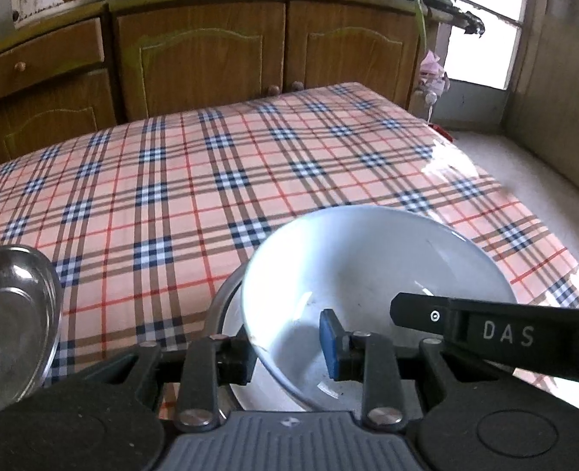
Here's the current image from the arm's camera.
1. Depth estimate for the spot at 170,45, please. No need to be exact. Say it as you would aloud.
fifty-seven centimetres
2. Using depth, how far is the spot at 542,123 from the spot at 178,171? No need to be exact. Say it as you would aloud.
two hundred twenty-four centimetres
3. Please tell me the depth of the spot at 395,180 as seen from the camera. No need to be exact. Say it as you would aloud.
forty-one centimetres
